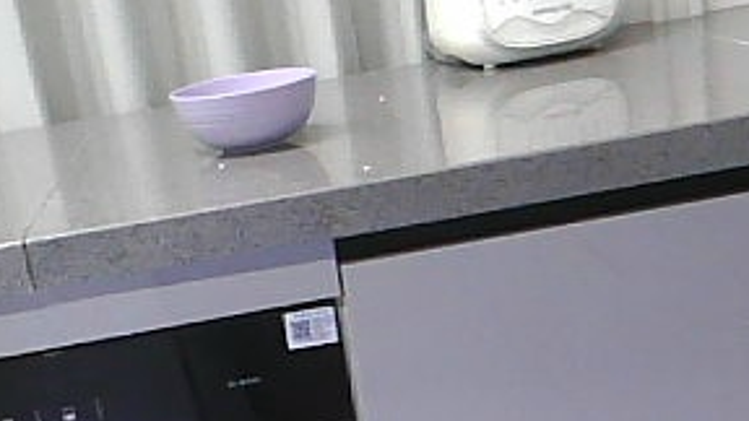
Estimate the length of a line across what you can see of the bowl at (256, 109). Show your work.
Real size ≈ 11.4 cm
Edge pixels: (183, 120), (312, 102)
Size in the image = √((312 - 183)² + (120 - 102)²) = 130 px
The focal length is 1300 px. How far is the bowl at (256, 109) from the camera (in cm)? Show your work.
Distance from the camera = focal length × real size / size in the image = 1300 × 11.4 / 130 = 114.0 cm
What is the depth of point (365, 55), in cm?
161.7
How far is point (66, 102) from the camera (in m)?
1.60
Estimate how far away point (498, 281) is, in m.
1.02
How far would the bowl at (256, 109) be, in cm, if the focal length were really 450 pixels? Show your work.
Distance from the camera = focal length × real size / size in the image = 450 × 11.4 / 130 = 39.5 cm
